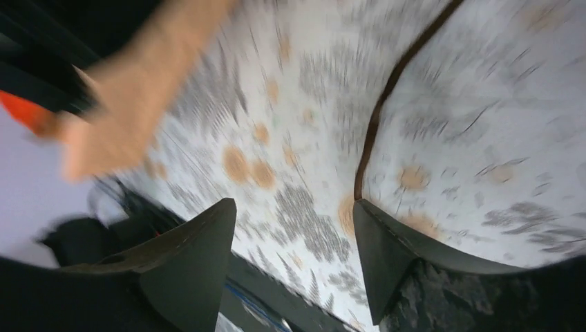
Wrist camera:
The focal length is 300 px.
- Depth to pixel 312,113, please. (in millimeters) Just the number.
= 230
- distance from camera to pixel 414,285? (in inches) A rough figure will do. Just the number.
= 3
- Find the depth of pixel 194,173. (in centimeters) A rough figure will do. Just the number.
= 37
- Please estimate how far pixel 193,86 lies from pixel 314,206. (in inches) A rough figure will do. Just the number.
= 7
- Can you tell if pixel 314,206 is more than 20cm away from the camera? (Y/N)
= Y.
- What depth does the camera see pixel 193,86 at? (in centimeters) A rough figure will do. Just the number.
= 32
